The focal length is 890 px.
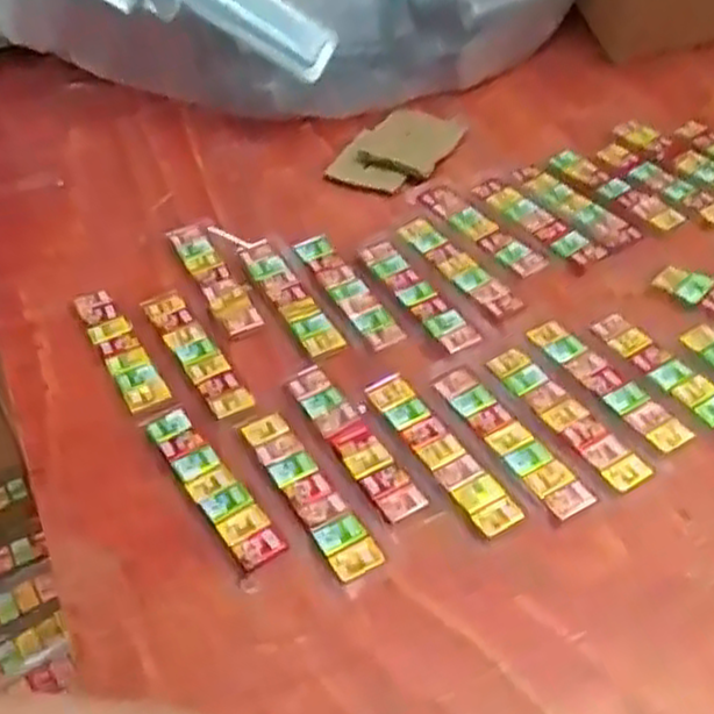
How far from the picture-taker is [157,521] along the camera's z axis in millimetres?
482

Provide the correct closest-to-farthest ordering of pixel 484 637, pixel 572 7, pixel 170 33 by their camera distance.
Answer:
pixel 484 637 < pixel 170 33 < pixel 572 7

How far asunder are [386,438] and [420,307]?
0.379 feet

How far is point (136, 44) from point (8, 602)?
0.500 metres

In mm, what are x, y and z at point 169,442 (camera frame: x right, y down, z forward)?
(-108, 49, 511)

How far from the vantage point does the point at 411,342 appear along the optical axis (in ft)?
1.894

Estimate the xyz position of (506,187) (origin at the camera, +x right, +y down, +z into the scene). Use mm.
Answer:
(114, -130, 680)

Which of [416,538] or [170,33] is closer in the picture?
[416,538]

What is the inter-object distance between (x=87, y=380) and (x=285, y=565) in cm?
19.1

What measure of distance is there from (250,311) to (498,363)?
0.548ft

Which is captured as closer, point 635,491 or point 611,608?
point 611,608

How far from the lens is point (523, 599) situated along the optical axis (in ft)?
1.471

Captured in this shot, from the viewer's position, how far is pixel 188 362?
569 mm

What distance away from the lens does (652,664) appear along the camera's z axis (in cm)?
42.4

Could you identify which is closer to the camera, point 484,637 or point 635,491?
point 484,637

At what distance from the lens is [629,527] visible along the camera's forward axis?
47.4cm

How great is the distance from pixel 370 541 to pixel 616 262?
11.39 inches

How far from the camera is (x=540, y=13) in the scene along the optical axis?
31.33 inches

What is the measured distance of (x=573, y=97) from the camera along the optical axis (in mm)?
809

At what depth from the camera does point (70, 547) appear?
1.554ft

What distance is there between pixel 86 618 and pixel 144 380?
0.505ft

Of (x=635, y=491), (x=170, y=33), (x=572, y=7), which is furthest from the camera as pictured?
(x=572, y=7)

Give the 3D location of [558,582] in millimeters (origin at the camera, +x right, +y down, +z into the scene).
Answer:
(102, 113, 453)
